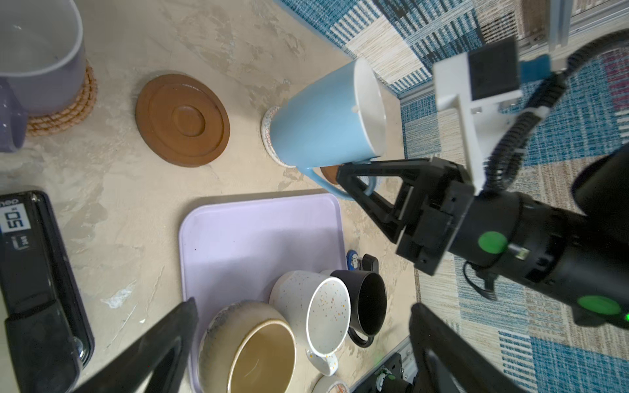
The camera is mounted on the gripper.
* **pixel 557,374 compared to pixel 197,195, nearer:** pixel 197,195
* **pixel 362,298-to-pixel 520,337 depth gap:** 169 mm
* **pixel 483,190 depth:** 155 mm
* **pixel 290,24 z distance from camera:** 444 mm
